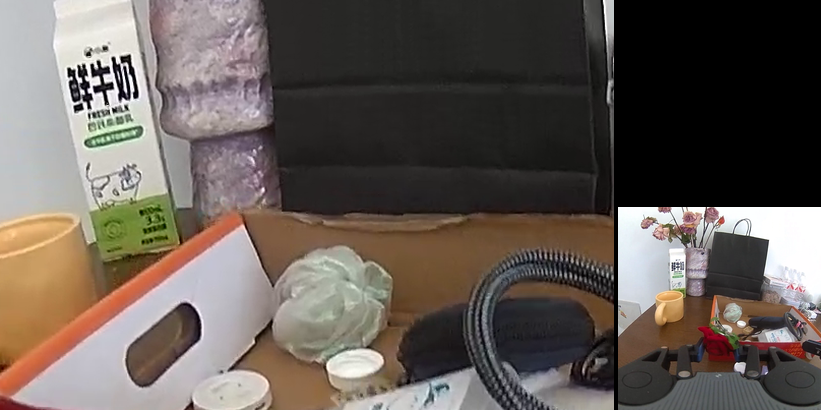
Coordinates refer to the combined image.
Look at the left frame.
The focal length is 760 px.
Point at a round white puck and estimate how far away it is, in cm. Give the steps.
Pixel: (233, 396)
Endpoints: (193, 407), (271, 390)
Span in pixels = sqrt((271 - 193)**2 + (407 - 390)**2) = 80 px
True span ~ 4.1 cm
Depth = focal length * true span / span in pixels = 760 * 4.1 / 80 = 38.9 cm
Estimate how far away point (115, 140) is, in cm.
60.7
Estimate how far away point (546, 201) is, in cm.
52.7
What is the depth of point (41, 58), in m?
0.821
